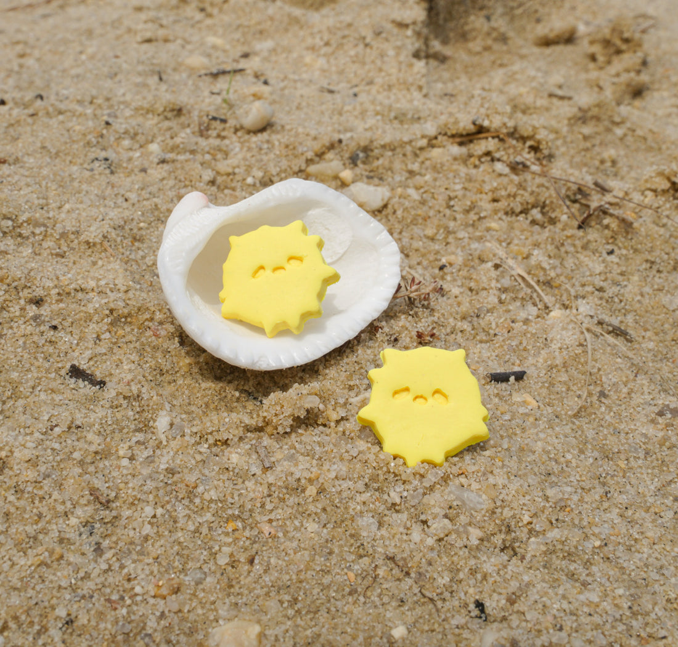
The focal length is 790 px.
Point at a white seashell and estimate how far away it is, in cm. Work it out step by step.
Position in the image: (276, 207)
Opposite edges: (160, 274), (398, 266)
Apparent size = √((398 - 160)² + (274 - 266)²) = 238 px
Actual size ≈ 4.8 cm
Depth = focal length · actual size / apparent size = 790 · 4.8 / 238 = 15.9 cm
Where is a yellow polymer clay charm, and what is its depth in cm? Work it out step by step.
Position in the image: (424, 405)
Opposite edges: (367, 374), (487, 438)
Apparent size = √((487 - 367)² + (438 - 374)²) = 136 px
Actual size ≈ 2.5 cm
Depth = focal length · actual size / apparent size = 790 · 2.5 / 136 = 14.5 cm
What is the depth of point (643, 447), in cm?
15.1
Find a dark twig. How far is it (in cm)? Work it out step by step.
Position in the image: (222, 72)
Opposite edges: (198, 75), (246, 68)
Apparent size = √((246 - 198)² + (75 - 68)²) = 49 px
Actual size ≈ 1.3 cm
Depth = focal length · actual size / apparent size = 790 · 1.3 / 49 = 21.0 cm
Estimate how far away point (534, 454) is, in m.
0.148
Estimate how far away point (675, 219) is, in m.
0.187
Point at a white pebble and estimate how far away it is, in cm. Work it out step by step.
Position in the image: (368, 196)
Opposite edges: (344, 191), (388, 200)
Apparent size = √((388 - 344)² + (200 - 191)²) = 45 px
Actual size ≈ 1.1 cm
Depth = focal length · actual size / apparent size = 790 · 1.1 / 45 = 19.3 cm
